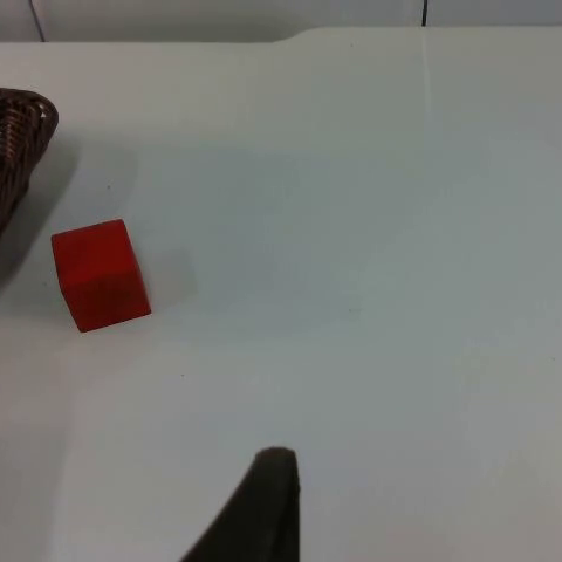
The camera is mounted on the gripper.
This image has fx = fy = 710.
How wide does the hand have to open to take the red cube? About 49 millimeters
